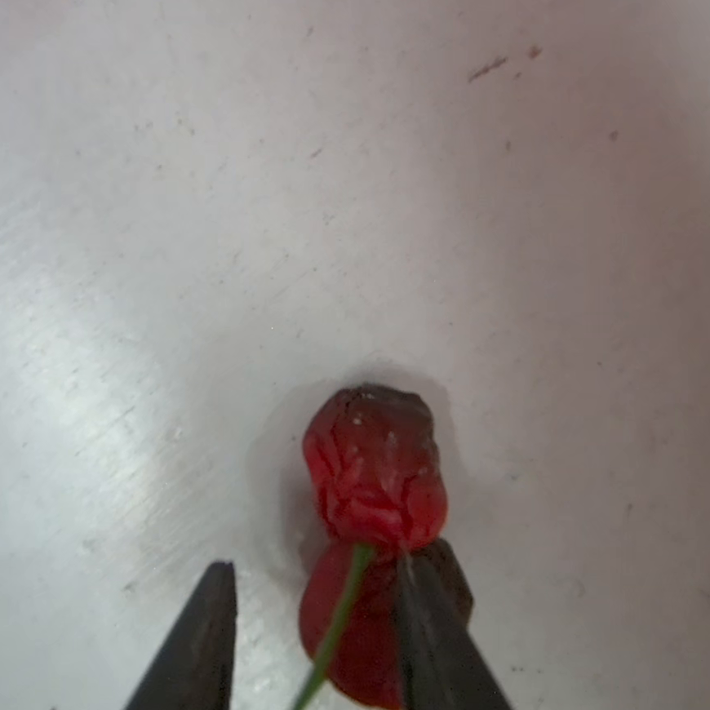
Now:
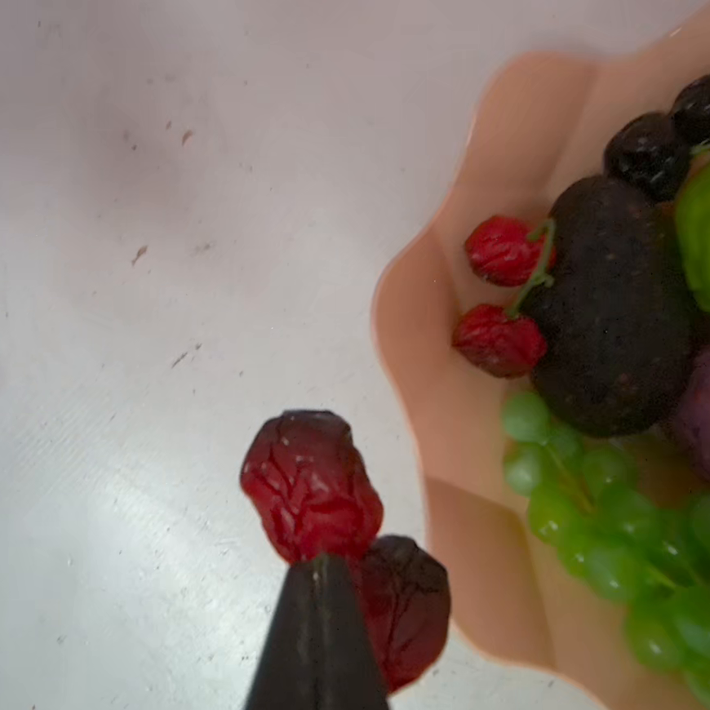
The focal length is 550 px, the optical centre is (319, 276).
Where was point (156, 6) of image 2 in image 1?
out of view
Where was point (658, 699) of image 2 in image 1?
out of view
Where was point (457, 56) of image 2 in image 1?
out of view
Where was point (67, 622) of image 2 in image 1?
[152, 553]
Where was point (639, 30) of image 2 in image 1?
out of view
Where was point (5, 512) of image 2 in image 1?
[22, 299]
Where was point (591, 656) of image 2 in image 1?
out of view
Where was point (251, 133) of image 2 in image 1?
out of view
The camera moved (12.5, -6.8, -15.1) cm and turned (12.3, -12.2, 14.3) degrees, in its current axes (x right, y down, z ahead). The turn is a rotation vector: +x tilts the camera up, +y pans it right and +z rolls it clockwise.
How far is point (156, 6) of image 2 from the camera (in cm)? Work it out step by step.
Same point in image 1: out of view, so can't triangulate
Estimated depth ≈ 31.0 cm
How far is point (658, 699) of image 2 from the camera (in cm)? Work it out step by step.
Same point in image 1: out of view, so can't triangulate
Estimated depth ≈ 18.1 cm
